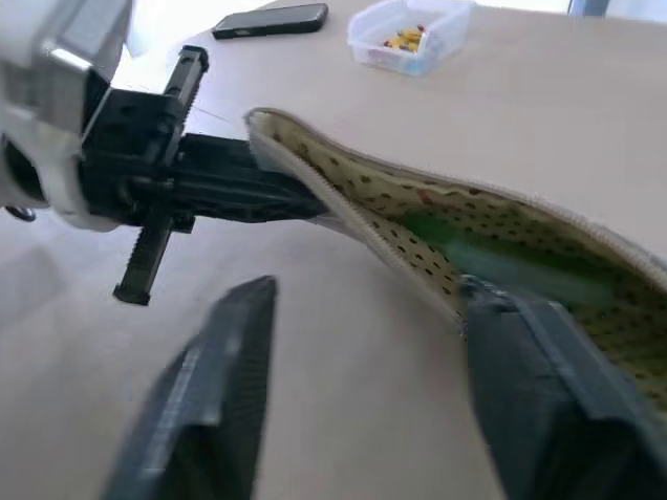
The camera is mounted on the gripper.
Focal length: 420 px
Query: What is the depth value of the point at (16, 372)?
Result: 9.3 inches.
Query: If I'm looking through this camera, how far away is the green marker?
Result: 6.7 inches.
